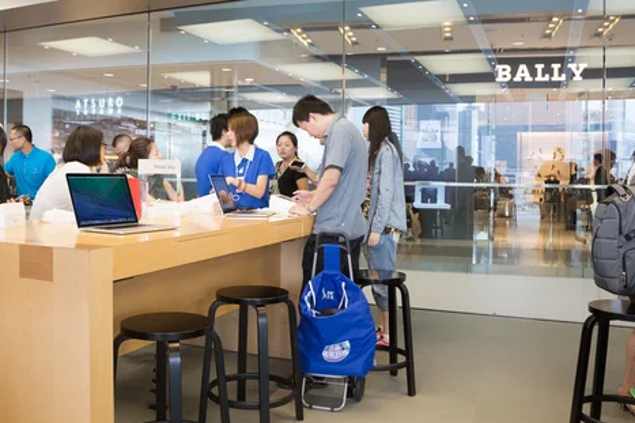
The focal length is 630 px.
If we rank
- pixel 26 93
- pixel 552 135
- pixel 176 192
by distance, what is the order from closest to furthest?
pixel 176 192, pixel 552 135, pixel 26 93

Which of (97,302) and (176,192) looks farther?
(176,192)

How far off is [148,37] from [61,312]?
512cm

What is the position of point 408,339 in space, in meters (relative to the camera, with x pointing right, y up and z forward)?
(0.49, -0.68, 3.33)

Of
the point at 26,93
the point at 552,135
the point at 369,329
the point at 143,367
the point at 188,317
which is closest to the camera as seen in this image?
the point at 188,317

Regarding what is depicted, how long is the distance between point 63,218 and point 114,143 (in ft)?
11.5

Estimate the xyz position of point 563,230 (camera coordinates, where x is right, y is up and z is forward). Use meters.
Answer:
(2.08, -0.16, 5.29)

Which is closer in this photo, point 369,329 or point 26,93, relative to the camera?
point 369,329

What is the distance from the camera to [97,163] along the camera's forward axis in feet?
11.0

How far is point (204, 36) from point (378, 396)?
426cm

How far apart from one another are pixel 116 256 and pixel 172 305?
1240 millimetres

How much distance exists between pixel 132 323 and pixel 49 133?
19.5 ft

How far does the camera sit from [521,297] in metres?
5.29

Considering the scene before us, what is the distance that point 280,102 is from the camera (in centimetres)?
615

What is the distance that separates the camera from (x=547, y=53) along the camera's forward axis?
206 inches

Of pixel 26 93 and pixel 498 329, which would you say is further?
pixel 26 93

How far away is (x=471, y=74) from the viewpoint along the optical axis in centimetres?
553

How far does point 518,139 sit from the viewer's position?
542 cm

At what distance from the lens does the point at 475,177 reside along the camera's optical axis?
5543 mm

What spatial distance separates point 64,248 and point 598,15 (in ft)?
15.3

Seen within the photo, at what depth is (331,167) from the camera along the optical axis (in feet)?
10.8

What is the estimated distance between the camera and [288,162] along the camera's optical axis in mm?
5466

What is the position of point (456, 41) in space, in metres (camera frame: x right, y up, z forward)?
(1.22, 1.50, 5.53)
